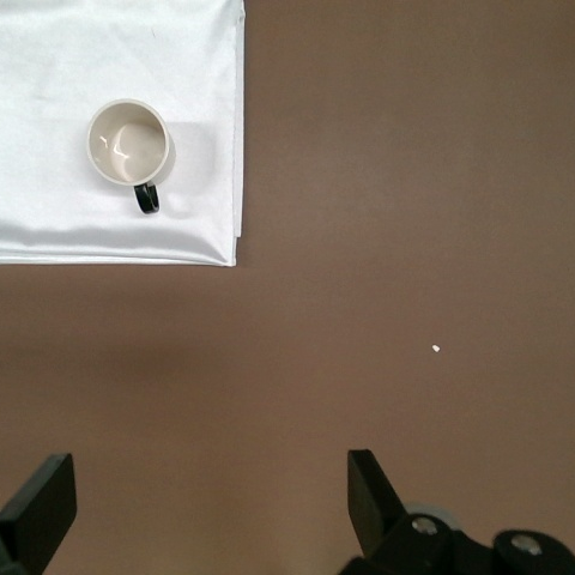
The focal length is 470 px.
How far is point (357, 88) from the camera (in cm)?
59.5
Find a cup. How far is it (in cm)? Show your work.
Location: (129, 149)
Edge pixels: (110, 179), (162, 121)
Size in the image = √((162 − 110)² + (179 − 121)²) = 78 px
Real size ≈ 9.9 cm
Distance from the camera = focal length × real size ÷ size in the image = 470 × 9.9 ÷ 78 = 59.7 cm
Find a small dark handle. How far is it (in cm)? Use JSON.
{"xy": [146, 192], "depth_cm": 56.6}
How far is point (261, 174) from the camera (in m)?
0.609
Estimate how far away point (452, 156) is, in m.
0.606
